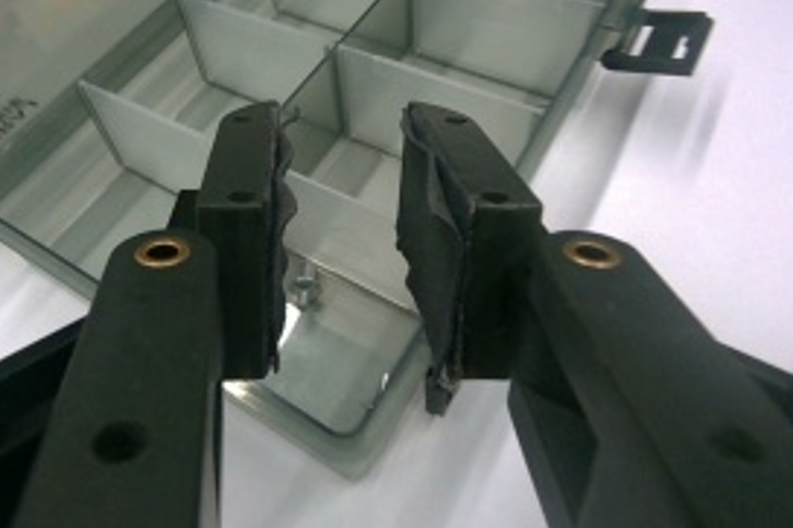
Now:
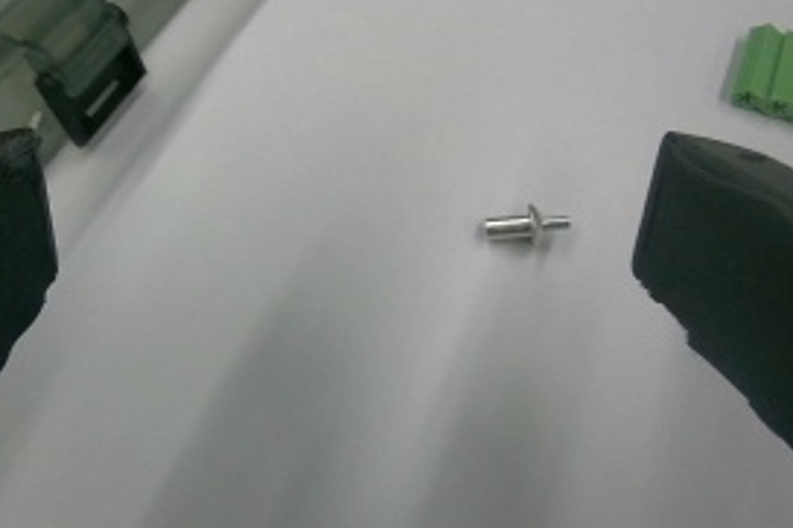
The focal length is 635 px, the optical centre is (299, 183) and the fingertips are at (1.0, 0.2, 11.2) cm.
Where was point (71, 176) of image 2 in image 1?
[419, 443]
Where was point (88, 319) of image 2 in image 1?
out of view
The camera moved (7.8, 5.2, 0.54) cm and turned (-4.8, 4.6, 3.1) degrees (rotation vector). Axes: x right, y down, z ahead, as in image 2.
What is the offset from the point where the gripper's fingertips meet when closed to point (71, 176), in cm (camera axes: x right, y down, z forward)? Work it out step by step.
In image 1: (419, 443)
Lens distortion: small
With the camera's turn undone = (419, 443) rotated by (4.8, -4.6, -3.1) degrees = (376, 375)
Parallax in x = 376 − 71 = 305 px
Pixels from centre = 376 − 299 = 77 px
Depth = (focal length × move right − pixels from centre × move ahead) / parallax = (635 × 7.8 − 77 × 0.54) / 305 = (4953 − 41.58) / 305 = 4911.42 / 305 = 16.1 cm
Right of the camera = (x − centre x) × depth / focal length = (71 − 299) × 16.1 / 635 = -5.8 cm
Down from the camera = (y − centre y) × depth / focal length = (176 − 183) × 16.1 / 635 = -0.2 cm
Offset = (right, down, depth) − fingertips = (-5.8, -0.2, 16.1) − (1.0, 0.2, 11.2) = (-6.8, -0.4, 4.9) cm
Between the fingers? no
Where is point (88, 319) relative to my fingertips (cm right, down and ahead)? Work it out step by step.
In image 1: out of view, so can't triangulate
Depth by eye ≈ 13.7 cm
Right of the camera = (x − centre x) × depth / focal length = (88 − 299) × 13.7 / 635 = -4.6 cm
Down from the camera = (y − centre y) × depth / focal length = (319 − 183) × 13.7 / 635 = 2.9 cm
Offset = (right, down, depth) − fingertips = (-4.6, 2.9, 13.7) − (1.0, 0.2, 11.2) = (-5.6, 2.7, 2.5) cm
Between the fingers? no
